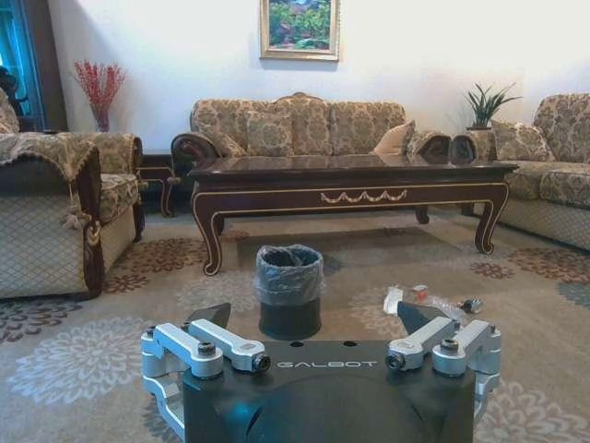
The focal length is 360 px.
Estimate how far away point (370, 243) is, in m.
2.29
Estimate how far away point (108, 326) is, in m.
1.32
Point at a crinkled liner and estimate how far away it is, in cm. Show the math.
Position in the image: (289, 271)
Opposite edges: (255, 275), (323, 275)
Size in pixels = 323 − 255 = 68 px
True size ≈ 22.7 cm
Distance = focal length × true size ÷ size in pixels = 360 × 22.7 ÷ 68 = 120.2 cm
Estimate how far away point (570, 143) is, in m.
2.65
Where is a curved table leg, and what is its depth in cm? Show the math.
Position in the image: (494, 207)
Opposite edges: (481, 252), (499, 186)
Size in pixels = √((499 − 481)² + (252 − 186)²) = 68 px
True size ≈ 38.4 cm
Distance = focal length × true size ÷ size in pixels = 360 × 38.4 ÷ 68 = 203.3 cm
